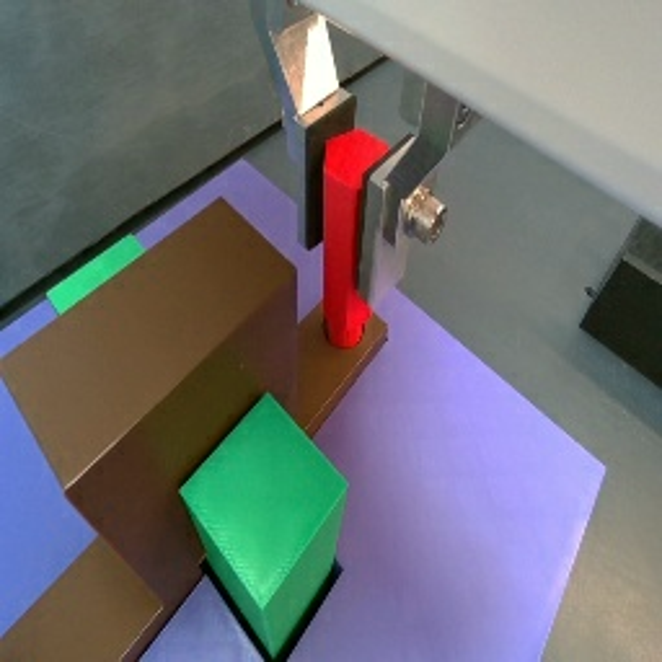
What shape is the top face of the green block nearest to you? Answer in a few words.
A diamond-like four-sided shape
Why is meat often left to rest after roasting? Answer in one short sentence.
Resting helps the meat keep its juices when it is cut.
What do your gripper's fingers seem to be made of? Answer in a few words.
Metal
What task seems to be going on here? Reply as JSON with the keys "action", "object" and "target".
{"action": "insert or remove", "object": "red peg", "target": "hole in the brown piece"}
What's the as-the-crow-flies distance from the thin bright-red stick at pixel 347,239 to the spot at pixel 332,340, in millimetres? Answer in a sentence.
The distance separating the thin bright-red stick at pixel 347,239 and the spot at pixel 332,340 is roughly 45 millimetres.
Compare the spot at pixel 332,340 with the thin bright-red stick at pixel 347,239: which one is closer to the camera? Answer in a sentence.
In the comparison between the spot at pixel 332,340 and the thin bright-red stick at pixel 347,239, the closer to the camera is the thin bright-red stick at pixel 347,239.
